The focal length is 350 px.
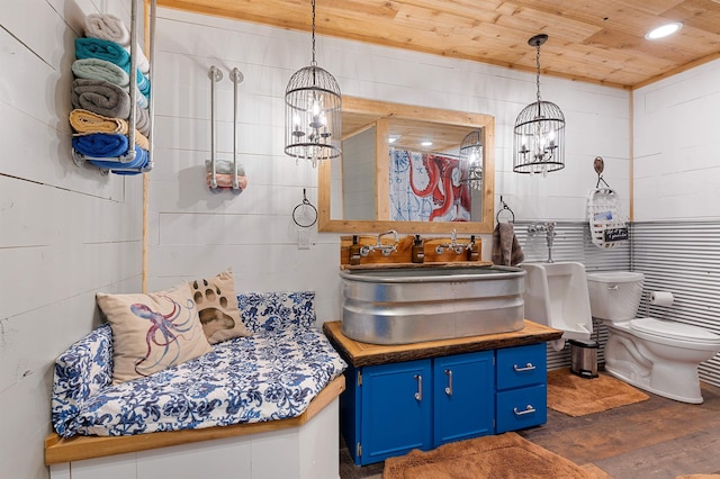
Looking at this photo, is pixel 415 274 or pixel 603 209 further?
pixel 603 209

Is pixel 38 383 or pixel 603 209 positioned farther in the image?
pixel 603 209

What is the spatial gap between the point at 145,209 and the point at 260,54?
47.8 inches

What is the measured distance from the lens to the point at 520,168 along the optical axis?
9.50ft

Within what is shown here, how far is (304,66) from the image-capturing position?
7.68ft

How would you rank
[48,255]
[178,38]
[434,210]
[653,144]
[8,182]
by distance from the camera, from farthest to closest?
[653,144], [434,210], [178,38], [48,255], [8,182]

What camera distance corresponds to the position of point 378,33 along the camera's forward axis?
7.95ft

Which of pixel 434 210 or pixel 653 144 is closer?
pixel 434 210

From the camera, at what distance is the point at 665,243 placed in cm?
308

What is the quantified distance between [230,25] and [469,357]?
2.50 metres

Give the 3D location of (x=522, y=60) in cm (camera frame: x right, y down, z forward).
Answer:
(132, -146, 281)

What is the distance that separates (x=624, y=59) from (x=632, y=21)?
59cm

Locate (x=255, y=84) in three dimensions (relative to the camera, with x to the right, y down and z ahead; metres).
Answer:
(-0.67, -1.00, 2.24)

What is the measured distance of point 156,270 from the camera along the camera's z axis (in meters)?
2.06

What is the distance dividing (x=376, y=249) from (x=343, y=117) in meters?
0.95

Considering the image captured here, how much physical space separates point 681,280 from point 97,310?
4.16m

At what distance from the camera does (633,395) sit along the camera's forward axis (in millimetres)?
2604

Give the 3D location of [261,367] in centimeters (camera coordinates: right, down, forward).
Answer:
(-45, 58, 157)

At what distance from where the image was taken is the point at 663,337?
2.50m

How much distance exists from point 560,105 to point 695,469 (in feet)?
8.84

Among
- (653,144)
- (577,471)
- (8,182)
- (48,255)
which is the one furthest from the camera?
(653,144)

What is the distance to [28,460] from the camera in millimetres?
1032

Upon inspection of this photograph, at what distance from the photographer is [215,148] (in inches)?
82.3
